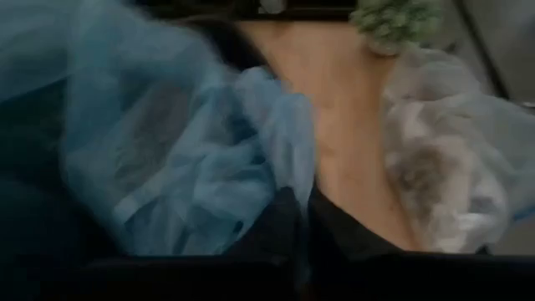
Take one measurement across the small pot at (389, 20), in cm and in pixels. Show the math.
Actual size ≈ 14.2 cm
Opposite edges: (355, 27), (439, 27)
Size in the image = 439 − 355 = 84 px
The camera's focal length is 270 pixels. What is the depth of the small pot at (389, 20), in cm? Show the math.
Depth = focal length × actual size / size in the image = 270 × 14.2 / 84 = 45.6 cm
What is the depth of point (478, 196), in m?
0.339
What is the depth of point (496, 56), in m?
1.745
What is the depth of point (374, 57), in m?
0.543
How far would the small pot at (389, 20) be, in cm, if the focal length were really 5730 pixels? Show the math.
Depth = focal length × actual size / size in the image = 5730 × 14.2 / 84 = 968.6 cm
